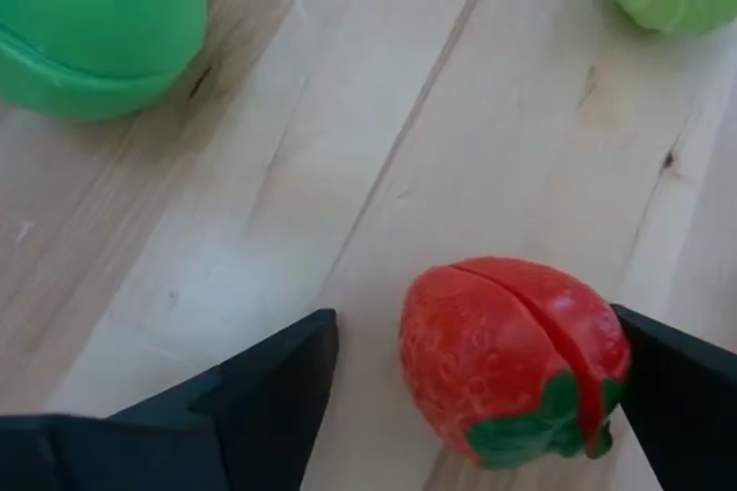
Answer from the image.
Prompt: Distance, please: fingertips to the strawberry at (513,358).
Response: 32 millimeters.

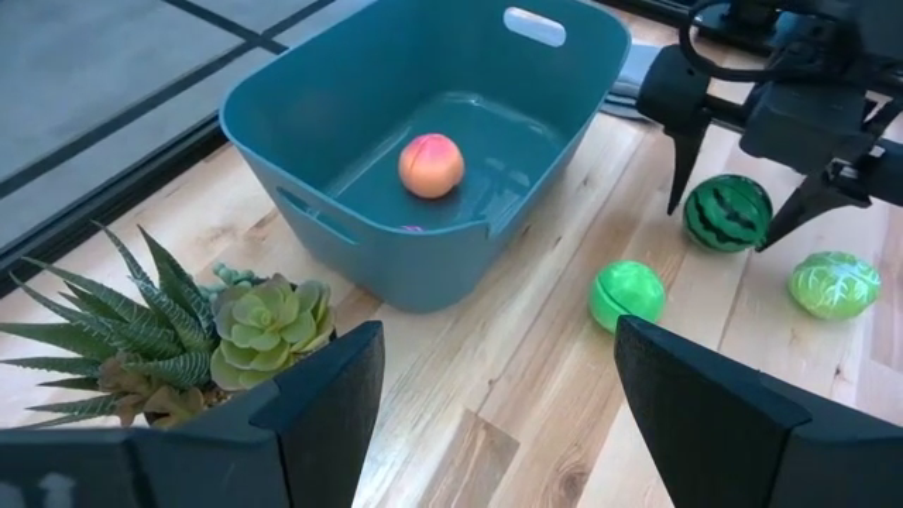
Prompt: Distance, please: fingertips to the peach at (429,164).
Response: 275 millimeters.

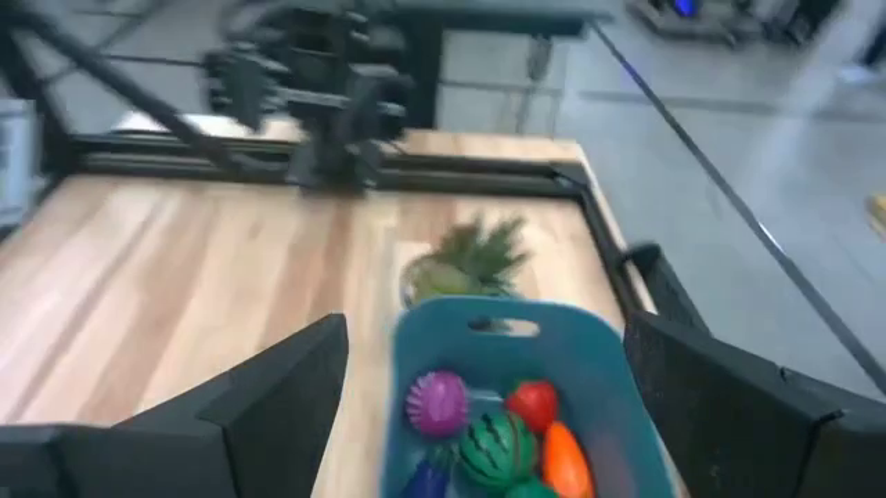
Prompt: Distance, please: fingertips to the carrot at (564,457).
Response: 303 millimeters.

